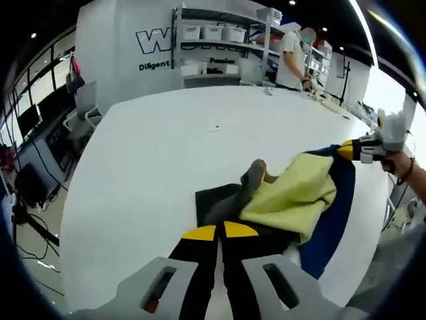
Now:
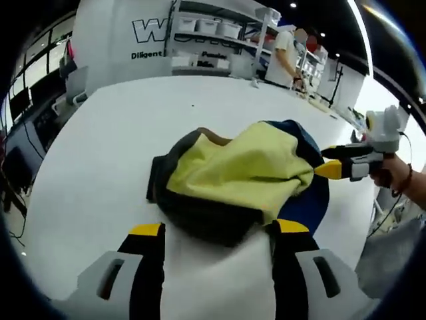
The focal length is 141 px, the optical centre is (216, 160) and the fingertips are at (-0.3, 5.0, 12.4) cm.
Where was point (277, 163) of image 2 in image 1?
[314, 189]
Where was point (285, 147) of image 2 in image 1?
[322, 174]
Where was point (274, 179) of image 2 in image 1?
[307, 202]
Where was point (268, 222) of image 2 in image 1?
[303, 241]
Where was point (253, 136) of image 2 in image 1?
[298, 169]
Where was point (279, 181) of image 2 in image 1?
[309, 203]
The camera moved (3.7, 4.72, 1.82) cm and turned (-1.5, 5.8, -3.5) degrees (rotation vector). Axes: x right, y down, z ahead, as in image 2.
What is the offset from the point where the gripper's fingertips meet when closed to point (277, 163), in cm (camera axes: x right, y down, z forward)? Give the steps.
Match in image 1: (314, 189)
Lens distortion: too large to triangulate
Estimated depth ≈ 17.0 cm
Right of the camera ≈ 8.0 cm
Down from the camera ≈ 0.4 cm
From the fingertips = (right, down, depth) − fingertips = (8.0, 0.4, 17.0) − (-0.3, 5.0, 12.4) = (8.3, -4.6, 4.6) cm
Between the fingers? no
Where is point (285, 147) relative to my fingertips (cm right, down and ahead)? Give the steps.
Match in image 1: (322, 174)
Lens distortion: too large to triangulate
Estimated depth ≈ 18.8 cm
Right of the camera ≈ 10.1 cm
Down from the camera ≈ -1.9 cm
From the fingertips = (right, down, depth) − fingertips = (10.1, -1.9, 18.8) − (-0.3, 5.0, 12.4) = (10.4, -6.9, 6.4) cm
Between the fingers? no
